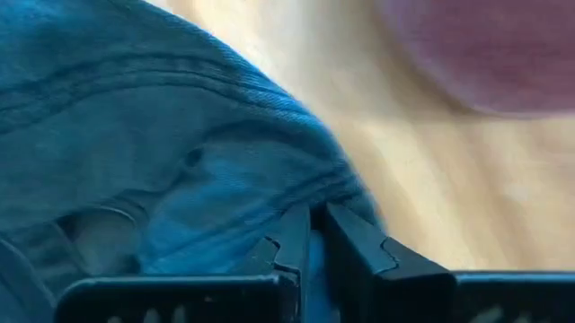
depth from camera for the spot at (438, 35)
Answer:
106mm
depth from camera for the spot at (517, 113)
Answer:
102mm
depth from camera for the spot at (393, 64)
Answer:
111mm
